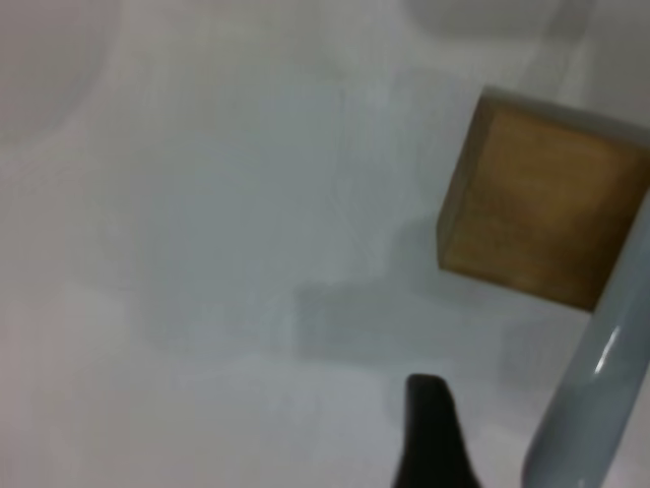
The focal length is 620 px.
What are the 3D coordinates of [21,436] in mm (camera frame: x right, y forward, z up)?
(-93, 194, -58)

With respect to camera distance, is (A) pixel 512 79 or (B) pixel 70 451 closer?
(A) pixel 512 79

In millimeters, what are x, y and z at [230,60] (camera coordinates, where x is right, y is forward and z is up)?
(-22, 150, 46)

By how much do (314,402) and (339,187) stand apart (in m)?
0.063

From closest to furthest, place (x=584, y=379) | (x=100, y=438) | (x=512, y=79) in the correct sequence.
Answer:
(x=584, y=379), (x=512, y=79), (x=100, y=438)

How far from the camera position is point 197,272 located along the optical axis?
6.64 inches

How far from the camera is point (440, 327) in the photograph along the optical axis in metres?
0.163

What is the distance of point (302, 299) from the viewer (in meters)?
0.167

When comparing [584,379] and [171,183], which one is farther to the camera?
[171,183]

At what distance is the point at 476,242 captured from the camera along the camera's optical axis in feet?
0.422

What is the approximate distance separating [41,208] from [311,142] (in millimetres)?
77

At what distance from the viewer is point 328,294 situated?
16.5 centimetres

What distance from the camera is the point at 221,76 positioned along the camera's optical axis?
151 mm

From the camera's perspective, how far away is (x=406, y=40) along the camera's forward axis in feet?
0.468

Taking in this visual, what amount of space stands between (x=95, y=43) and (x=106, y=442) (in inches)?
4.58

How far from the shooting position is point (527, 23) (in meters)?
0.138

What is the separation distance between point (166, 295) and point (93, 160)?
41mm

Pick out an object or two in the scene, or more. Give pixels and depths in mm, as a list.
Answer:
- spoon handle (594, 386): 118 mm
- block (537, 207): 125 mm
